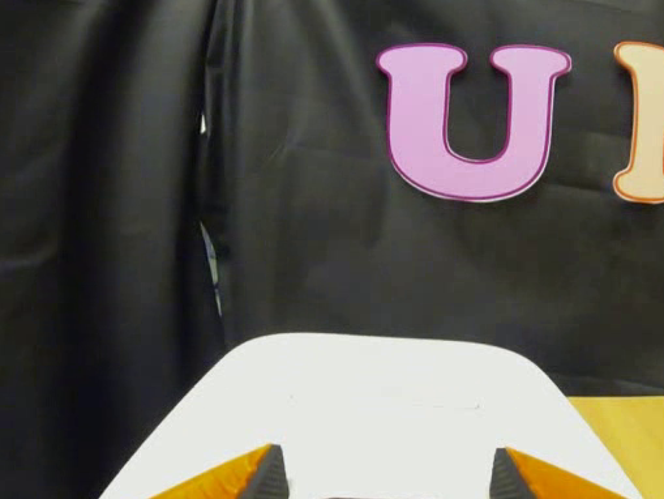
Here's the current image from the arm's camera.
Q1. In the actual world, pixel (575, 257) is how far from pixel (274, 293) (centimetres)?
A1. 50.3

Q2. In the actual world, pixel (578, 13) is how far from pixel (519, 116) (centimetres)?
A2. 24.4

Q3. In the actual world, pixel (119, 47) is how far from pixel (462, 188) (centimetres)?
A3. 57.3

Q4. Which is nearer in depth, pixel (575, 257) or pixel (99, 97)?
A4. pixel (99, 97)

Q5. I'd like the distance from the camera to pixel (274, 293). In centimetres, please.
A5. 71.8

